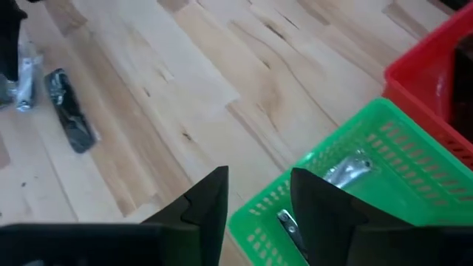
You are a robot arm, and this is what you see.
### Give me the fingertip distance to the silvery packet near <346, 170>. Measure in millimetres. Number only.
141

